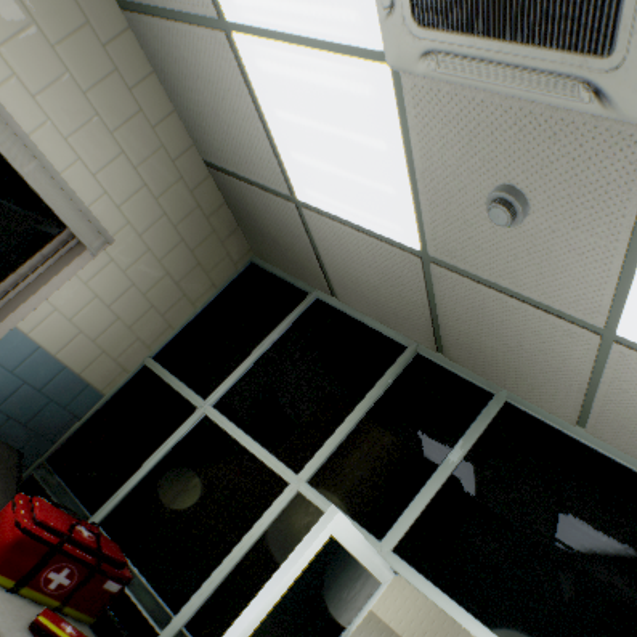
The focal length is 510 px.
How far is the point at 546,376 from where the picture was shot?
2722 millimetres

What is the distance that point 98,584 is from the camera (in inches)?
101

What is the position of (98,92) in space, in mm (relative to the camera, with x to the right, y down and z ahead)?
(-1263, -1283, 3342)

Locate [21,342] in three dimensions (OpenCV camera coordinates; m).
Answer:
(-1.93, 0.19, 3.53)

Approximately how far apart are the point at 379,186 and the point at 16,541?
2395 mm

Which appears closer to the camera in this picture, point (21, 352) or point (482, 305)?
point (482, 305)

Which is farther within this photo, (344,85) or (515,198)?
(344,85)

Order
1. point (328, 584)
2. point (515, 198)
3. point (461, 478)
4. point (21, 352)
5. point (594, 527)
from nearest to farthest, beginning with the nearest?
point (515, 198)
point (328, 584)
point (594, 527)
point (461, 478)
point (21, 352)

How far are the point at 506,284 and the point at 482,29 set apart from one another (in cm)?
115

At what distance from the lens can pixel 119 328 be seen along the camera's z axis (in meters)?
4.00

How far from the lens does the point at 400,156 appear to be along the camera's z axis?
7.77 feet

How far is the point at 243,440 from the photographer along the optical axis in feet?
11.5

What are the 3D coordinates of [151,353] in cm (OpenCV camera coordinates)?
(-133, 32, 427)

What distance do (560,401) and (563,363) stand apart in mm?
382

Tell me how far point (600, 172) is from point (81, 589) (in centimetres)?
294

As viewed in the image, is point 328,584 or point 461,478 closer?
point 328,584

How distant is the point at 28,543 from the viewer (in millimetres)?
2368

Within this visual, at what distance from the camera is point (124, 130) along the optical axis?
3522 millimetres

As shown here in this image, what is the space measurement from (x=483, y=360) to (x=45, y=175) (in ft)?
9.13

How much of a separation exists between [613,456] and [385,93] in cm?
222

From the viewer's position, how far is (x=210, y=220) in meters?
4.23

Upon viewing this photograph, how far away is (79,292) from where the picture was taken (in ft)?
12.1

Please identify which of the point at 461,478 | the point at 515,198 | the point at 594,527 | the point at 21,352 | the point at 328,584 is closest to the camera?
the point at 515,198
